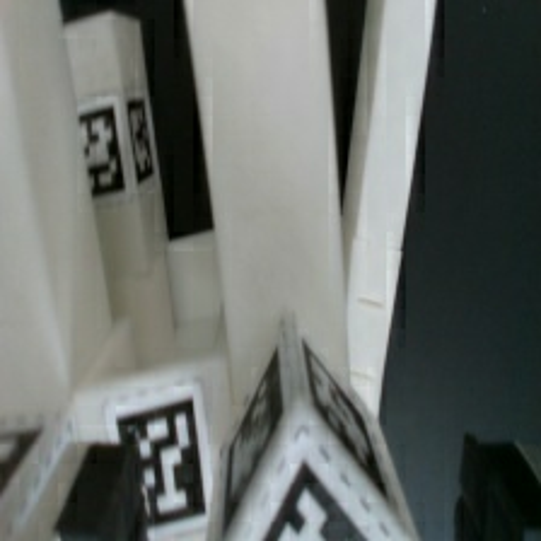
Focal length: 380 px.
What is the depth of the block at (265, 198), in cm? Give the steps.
Real size ≈ 3.0 cm
Edge pixels: (214, 203), (337, 193)
Size in pixels = √((337 − 214)² + (203 − 193)²) = 123 px
Distance = focal length × real size ÷ size in pixels = 380 × 3.0 ÷ 123 = 9.3 cm
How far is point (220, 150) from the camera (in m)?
0.09
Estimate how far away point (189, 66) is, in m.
0.18
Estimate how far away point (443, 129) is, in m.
0.19
